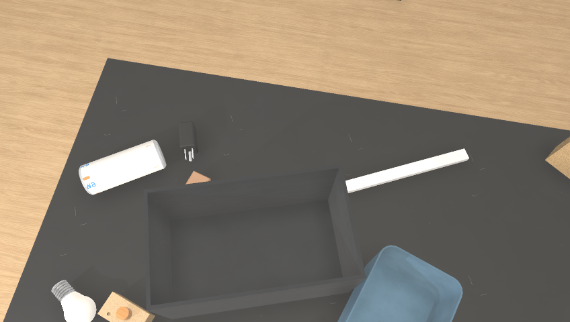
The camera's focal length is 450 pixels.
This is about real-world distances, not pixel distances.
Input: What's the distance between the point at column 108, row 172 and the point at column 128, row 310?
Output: 0.23 m
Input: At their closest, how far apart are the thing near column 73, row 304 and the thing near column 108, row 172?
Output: 0.14 m
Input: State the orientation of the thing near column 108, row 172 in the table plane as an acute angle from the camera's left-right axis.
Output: 23 deg
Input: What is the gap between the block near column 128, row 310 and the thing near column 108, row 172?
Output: 0.17 m
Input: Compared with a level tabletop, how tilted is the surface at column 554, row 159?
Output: 90 deg
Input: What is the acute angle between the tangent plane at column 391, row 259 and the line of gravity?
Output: 0 deg
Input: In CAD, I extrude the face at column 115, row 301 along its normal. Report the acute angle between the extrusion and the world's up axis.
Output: 0 deg
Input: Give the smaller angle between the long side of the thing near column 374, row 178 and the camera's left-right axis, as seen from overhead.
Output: 16 deg
